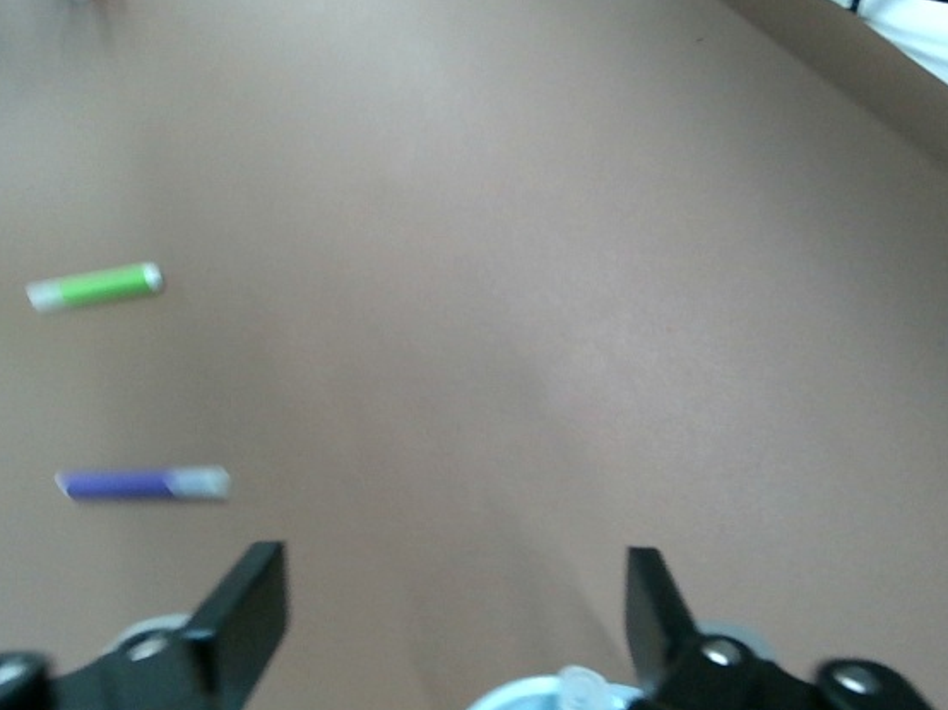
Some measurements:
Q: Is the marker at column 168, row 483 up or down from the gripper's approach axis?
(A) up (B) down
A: (B)
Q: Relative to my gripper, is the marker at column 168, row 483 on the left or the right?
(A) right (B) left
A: (B)
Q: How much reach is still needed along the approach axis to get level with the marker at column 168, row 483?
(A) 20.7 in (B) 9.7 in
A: (B)
